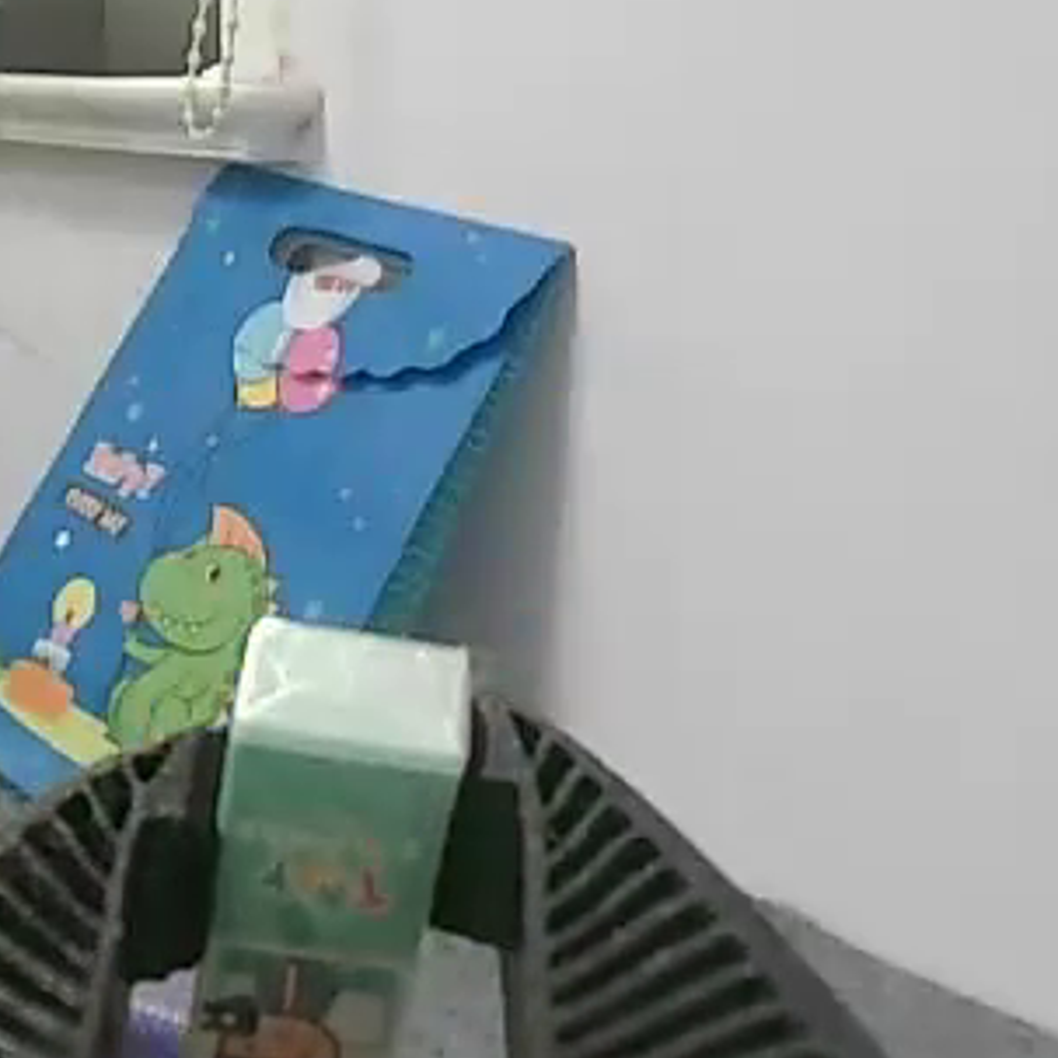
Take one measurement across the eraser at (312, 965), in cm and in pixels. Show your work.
Real size ≈ 1.5 cm
Endpoints: (204, 950), (408, 979)
Size in pixels = √((408 − 204)² + (979 − 950)²) = 206 px
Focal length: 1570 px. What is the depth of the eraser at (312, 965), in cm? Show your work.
Distance = focal length × real size ÷ size in pixels = 1570 × 1.5 ÷ 206 = 11.4 cm
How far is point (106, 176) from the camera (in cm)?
74.5
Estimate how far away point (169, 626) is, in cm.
58.0
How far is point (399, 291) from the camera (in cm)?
58.5
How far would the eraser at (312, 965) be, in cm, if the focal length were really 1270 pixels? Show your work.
Distance = focal length × real size ÷ size in pixels = 1270 × 1.5 ÷ 206 = 9.2 cm
